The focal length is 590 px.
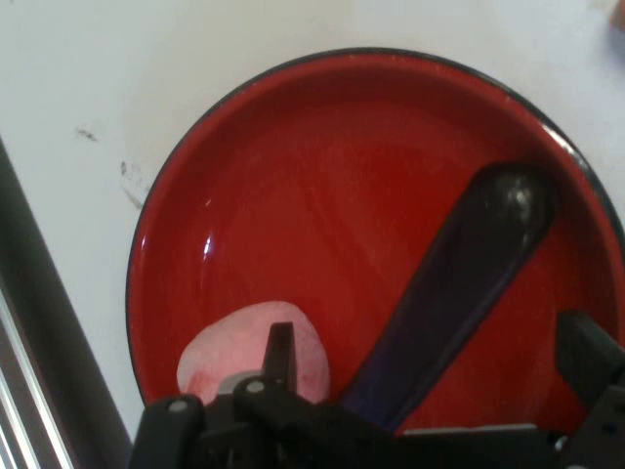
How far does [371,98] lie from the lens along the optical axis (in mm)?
286

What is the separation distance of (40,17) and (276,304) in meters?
0.25

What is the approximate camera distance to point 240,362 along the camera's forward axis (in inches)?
10.35

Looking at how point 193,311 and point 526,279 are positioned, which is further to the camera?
point 193,311

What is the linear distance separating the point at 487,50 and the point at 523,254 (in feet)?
0.34

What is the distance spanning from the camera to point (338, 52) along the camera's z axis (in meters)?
0.27

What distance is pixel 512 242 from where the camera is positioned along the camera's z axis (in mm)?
244

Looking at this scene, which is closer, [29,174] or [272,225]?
[272,225]

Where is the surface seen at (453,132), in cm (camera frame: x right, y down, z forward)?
(6.6, -4.8, 28.1)

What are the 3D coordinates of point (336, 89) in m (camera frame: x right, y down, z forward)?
(0.011, -0.070, 0.285)

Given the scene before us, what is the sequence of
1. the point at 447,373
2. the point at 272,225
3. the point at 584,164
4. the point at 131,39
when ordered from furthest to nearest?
the point at 131,39 > the point at 272,225 > the point at 447,373 > the point at 584,164

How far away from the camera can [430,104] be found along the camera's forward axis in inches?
10.85

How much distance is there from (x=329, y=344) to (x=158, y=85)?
18.0cm

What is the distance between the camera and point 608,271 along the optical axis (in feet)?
0.79

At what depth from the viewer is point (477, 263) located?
249mm

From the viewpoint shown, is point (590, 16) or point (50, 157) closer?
point (590, 16)

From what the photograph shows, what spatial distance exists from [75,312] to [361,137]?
0.689 feet

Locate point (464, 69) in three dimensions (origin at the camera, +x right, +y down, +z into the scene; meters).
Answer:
(0.064, -0.070, 0.254)

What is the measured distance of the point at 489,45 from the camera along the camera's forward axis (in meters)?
0.28

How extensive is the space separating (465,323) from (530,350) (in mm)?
44

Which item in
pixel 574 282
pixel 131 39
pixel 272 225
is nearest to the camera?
pixel 574 282

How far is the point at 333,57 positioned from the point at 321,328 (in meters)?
0.14

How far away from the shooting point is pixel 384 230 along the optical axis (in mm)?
298
